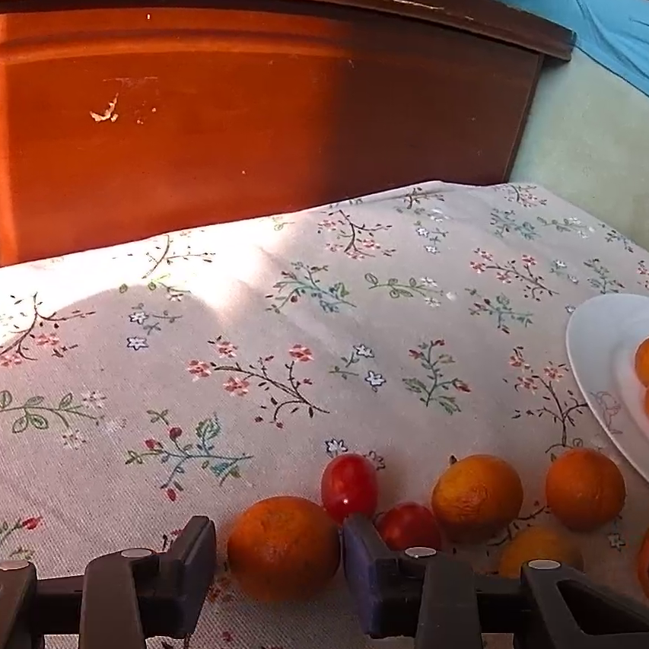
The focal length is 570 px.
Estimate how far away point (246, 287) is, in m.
0.28
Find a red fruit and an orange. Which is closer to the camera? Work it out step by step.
Red fruit: at (348, 482), depth ≈ 18.2 cm
Orange: at (284, 544), depth ≈ 15.0 cm
Depths: 15.0 < 18.2
Answer: orange
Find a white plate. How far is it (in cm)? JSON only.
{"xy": [606, 331], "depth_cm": 28.7}
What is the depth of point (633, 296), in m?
0.32
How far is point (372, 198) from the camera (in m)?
0.40
